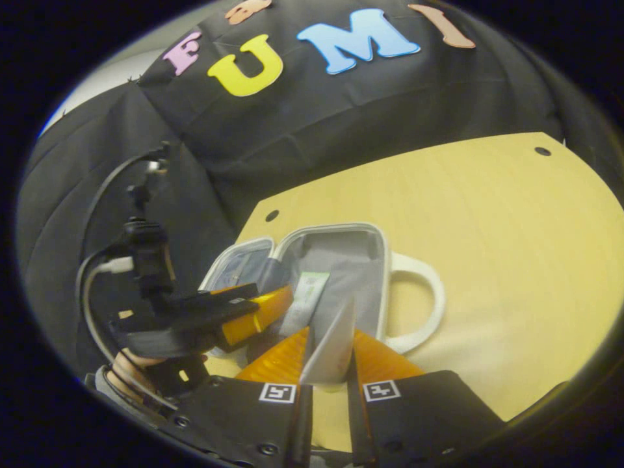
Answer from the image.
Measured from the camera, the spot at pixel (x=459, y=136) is 47.9cm away.
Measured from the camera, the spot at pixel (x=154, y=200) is 80.4cm away.
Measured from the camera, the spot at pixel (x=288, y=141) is 69.8cm away.
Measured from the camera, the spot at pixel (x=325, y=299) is 31.6cm away.
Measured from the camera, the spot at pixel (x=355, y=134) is 61.2cm away.
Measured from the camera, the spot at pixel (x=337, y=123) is 59.6cm away.
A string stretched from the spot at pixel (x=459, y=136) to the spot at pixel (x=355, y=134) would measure 36.4cm.
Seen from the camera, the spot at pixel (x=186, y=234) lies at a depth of 95.3cm.
